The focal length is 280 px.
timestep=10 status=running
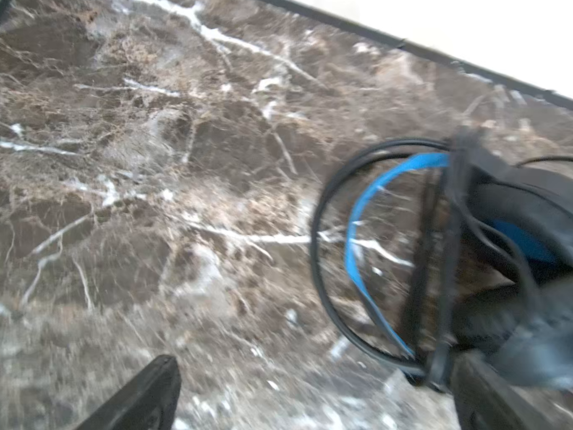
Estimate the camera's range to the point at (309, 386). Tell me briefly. Looks like 0.225 metres.
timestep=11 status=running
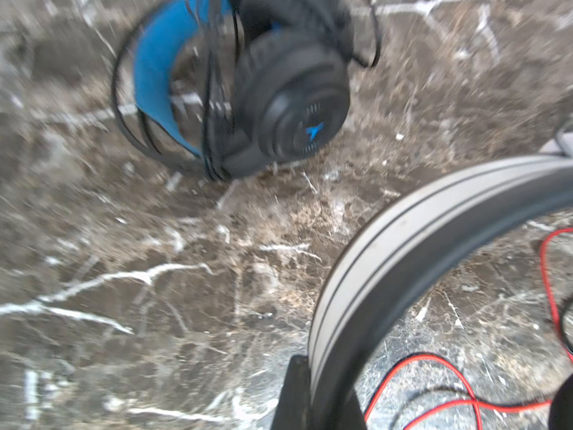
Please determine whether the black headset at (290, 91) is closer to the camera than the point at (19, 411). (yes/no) yes
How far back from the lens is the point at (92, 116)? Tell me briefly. Estimated at 0.312 metres.
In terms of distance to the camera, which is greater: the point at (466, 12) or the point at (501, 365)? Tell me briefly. The point at (466, 12) is the more distant one.
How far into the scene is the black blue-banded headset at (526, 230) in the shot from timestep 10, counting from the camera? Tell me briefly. The depth is 0.180 metres.
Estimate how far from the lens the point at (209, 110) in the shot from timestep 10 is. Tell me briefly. Maybe 0.261 metres.
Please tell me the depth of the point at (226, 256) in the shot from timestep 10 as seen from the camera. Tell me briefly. Around 0.239 metres.
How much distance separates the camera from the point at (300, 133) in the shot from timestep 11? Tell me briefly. Somewhere near 0.225 metres.
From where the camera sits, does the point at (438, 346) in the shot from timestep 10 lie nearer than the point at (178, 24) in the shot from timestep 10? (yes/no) yes
